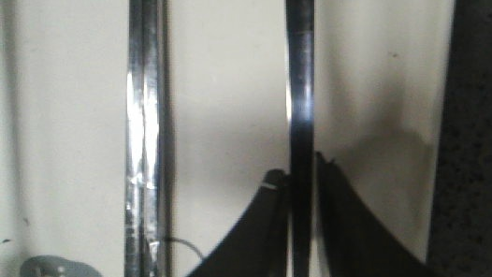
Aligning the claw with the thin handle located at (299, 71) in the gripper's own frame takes 0.2 centimetres to the left and 3.0 centimetres up.
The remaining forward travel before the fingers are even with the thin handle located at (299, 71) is 1.5 centimetres.
